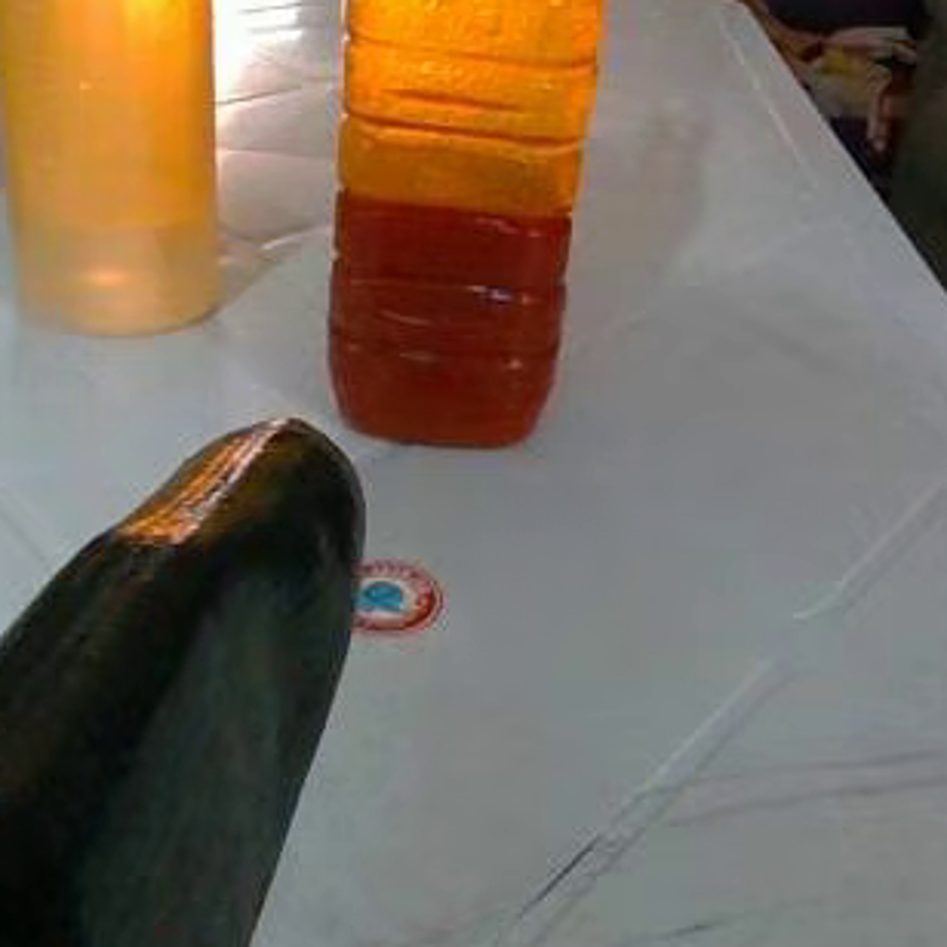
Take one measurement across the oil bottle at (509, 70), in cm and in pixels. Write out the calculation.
Actual size ≈ 5.2 cm
Opposite edges: (346, 63), (598, 75)
Size in the image = sqrt((598 - 346)^2 + (75 - 63)^2) = 252 px
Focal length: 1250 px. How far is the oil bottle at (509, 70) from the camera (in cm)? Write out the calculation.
Distance from the camera = focal length * actual size / size in the image = 1250 * 5.2 / 252 = 25.8 cm
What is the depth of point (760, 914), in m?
0.19
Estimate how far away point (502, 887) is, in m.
0.18
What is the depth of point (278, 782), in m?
0.08
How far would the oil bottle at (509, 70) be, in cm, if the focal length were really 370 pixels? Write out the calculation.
Distance from the camera = focal length * actual size / size in the image = 370 * 5.2 / 252 = 7.6 cm
